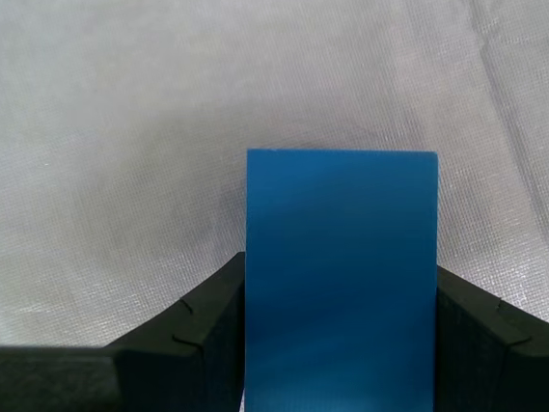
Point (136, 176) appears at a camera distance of 11.9 cm.
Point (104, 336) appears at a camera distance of 12.0 cm.
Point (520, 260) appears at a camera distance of 11.4 cm.
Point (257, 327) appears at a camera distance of 7.8 cm.
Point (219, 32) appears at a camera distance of 11.6 cm.
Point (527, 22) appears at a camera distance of 11.2 cm.
